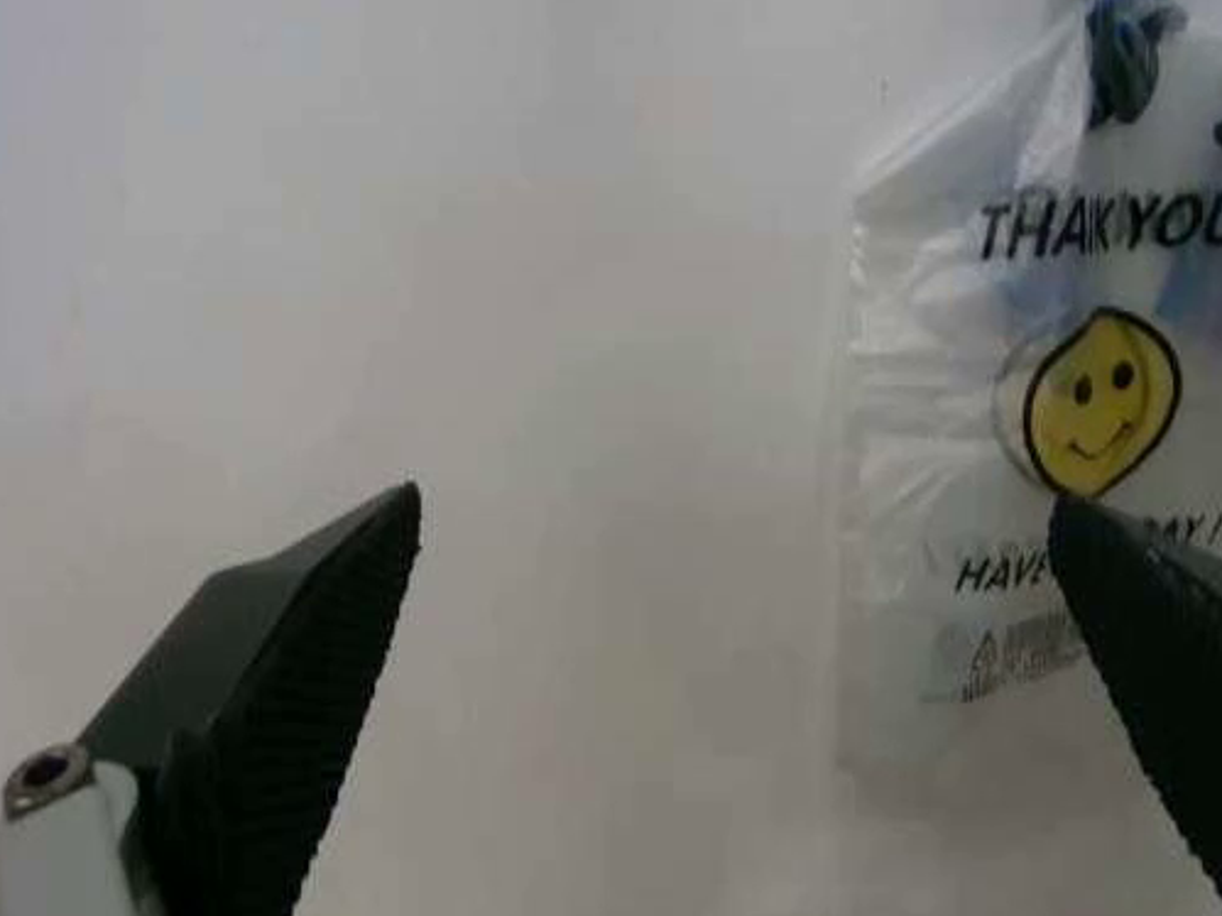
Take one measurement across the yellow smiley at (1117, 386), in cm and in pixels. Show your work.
Actual size ≈ 11.1 cm
Opposite edges: (1037, 467), (1165, 339)
Apparent size = sqrt((1165 - 1037)^2 + (467 - 339)^2) = 181 px
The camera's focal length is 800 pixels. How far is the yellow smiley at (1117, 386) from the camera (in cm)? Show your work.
Distance from the camera = focal length * actual size / apparent size = 800 * 11.1 / 181 = 49.1 cm
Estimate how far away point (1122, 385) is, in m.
0.481
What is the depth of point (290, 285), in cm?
47.1
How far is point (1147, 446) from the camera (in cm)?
49.9
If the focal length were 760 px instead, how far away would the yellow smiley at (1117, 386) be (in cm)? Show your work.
Distance from the camera = focal length * actual size / apparent size = 760 * 11.1 / 181 = 46.6 cm
